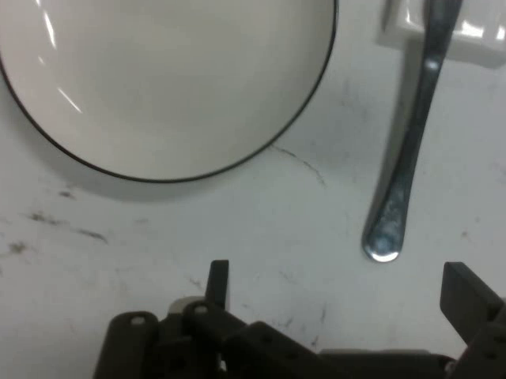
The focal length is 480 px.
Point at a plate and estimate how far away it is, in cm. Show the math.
Location: (152, 90)
Edge pixels: (11, 90), (314, 90)
Size in the image = 314 - 11 = 303 px
True size ≈ 16.4 cm
Distance = focal length * true size / size in the image = 480 * 16.4 / 303 = 26.0 cm
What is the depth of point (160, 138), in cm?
27.6
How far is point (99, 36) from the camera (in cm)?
27.4
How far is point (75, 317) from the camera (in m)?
0.29
